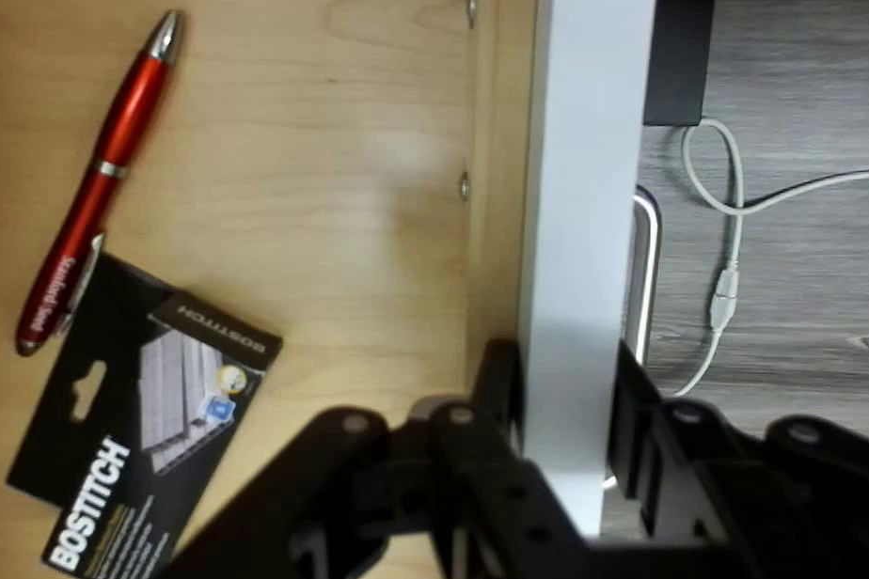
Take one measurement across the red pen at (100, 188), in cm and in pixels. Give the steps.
Real size: about 13.6 cm
Edges: (29, 354), (178, 11)
Apparent size = sqrt((178 - 29)^2 + (354 - 11)^2) = 374 px
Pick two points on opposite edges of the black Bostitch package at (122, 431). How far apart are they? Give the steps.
Real size: about 7.2 cm
Edges: (42, 393), (210, 474)
Apparent size = sqrt((210 - 42)^2 + (474 - 393)^2) = 187 px
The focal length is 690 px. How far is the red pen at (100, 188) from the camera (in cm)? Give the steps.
Distance from the camera = focal length * real size / apparent size = 690 * 13.6 / 374 = 25.1 cm
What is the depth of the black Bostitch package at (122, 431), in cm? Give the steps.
Distance from the camera = focal length * real size / apparent size = 690 * 7.2 / 187 = 26.6 cm
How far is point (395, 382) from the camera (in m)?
0.261
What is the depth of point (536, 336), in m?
0.135
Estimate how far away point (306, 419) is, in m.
0.267
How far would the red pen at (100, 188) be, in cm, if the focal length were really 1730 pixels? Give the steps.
Distance from the camera = focal length * real size / apparent size = 1730 * 13.6 / 374 = 62.9 cm
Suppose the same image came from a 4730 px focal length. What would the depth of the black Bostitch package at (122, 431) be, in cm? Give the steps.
Distance from the camera = focal length * real size / apparent size = 4730 * 7.2 / 187 = 182.1 cm
